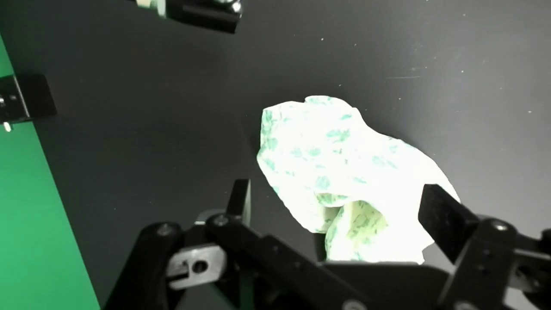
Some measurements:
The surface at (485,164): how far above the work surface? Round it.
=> 0 in
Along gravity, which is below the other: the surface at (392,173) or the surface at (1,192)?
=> the surface at (1,192)
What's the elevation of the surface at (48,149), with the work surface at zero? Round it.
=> 0 in
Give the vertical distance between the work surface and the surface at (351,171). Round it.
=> 3 in
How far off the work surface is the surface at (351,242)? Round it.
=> 2 in
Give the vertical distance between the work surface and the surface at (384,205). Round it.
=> 4 in
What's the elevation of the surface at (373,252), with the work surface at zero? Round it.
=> 3 in
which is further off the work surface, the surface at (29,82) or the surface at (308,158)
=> the surface at (308,158)
